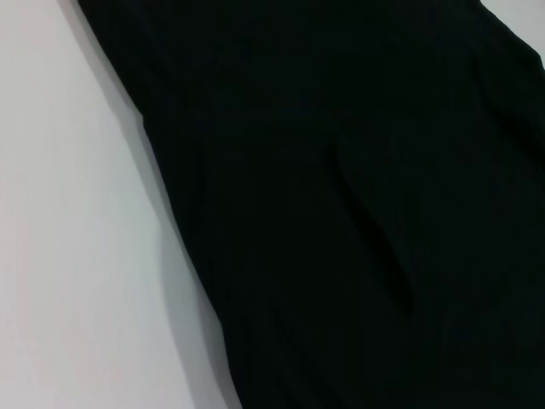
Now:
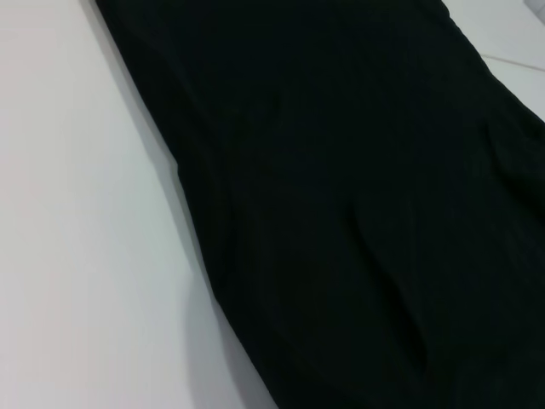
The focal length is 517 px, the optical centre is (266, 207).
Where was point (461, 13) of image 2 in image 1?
out of view
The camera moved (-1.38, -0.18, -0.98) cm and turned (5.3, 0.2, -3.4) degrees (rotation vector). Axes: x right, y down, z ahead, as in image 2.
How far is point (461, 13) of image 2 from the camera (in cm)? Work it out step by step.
In image 1: out of view, so can't triangulate
Estimated depth ~ 69.8 cm
